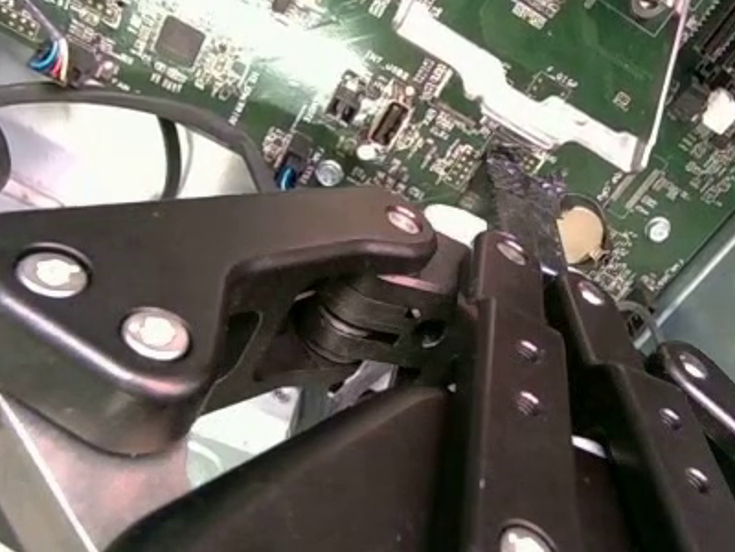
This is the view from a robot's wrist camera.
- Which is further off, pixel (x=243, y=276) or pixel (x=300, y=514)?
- Pixel (x=243, y=276)
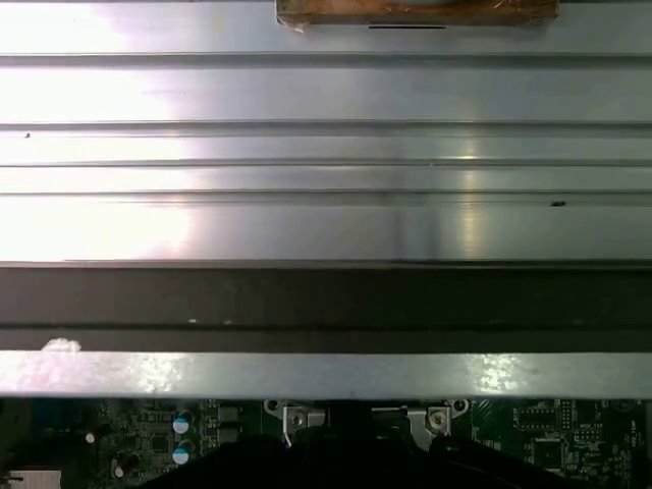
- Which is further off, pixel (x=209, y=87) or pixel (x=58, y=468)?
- Pixel (x=209, y=87)
